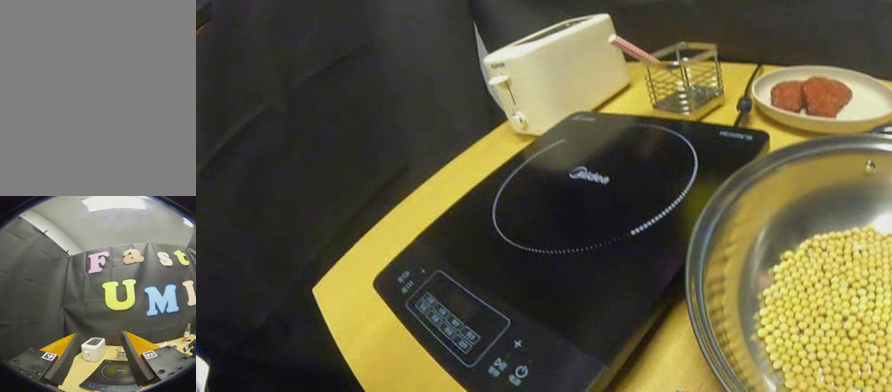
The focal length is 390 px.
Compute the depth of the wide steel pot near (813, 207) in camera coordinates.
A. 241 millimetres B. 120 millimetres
A. 241 millimetres
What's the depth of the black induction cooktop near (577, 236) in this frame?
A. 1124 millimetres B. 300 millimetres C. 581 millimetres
B. 300 millimetres
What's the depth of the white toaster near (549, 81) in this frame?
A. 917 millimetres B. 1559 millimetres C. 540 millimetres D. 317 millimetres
C. 540 millimetres
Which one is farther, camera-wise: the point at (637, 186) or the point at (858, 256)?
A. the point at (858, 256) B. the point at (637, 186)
B. the point at (637, 186)
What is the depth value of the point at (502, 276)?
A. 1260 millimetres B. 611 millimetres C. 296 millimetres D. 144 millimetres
C. 296 millimetres
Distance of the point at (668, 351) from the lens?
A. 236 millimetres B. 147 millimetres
A. 236 millimetres
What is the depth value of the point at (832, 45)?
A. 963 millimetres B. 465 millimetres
B. 465 millimetres
